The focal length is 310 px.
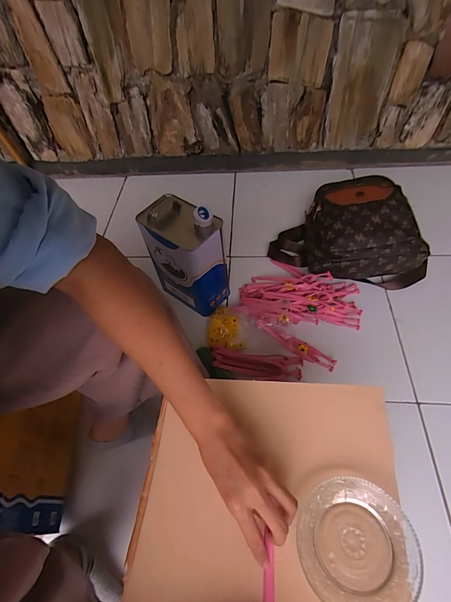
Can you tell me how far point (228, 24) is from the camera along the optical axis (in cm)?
78.1

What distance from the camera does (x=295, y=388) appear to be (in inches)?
16.29

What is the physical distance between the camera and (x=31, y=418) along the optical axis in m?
0.484

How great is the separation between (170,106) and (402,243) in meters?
0.739

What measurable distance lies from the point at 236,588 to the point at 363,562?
129 millimetres

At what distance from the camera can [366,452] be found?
36.6 centimetres

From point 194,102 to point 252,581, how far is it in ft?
3.404

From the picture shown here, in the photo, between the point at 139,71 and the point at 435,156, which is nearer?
the point at 139,71

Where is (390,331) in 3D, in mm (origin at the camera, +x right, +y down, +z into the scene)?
(371, 70, 704)

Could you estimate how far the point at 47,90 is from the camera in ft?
2.948

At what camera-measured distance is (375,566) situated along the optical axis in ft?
1.009

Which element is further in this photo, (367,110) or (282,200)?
(282,200)

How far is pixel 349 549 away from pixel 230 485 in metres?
0.143

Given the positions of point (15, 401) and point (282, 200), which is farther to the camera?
point (282, 200)

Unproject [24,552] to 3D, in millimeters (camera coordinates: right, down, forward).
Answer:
(-175, 218, 271)

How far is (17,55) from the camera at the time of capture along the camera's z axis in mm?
839

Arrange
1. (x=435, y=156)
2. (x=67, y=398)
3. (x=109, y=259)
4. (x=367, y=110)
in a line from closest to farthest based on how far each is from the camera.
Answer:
(x=109, y=259), (x=67, y=398), (x=367, y=110), (x=435, y=156)

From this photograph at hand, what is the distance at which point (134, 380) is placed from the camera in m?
0.410

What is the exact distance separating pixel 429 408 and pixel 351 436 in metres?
0.348

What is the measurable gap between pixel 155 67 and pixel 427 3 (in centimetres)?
64.9

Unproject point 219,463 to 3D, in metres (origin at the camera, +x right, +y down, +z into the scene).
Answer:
(-0.006, 0.164, 0.317)

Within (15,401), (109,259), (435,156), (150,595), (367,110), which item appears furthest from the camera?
(435,156)

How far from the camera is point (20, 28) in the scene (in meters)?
0.783
